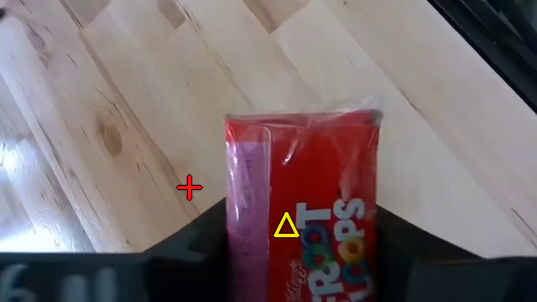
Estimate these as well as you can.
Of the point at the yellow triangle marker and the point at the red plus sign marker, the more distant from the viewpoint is the point at the red plus sign marker.
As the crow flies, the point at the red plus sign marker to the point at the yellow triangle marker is 16 cm.
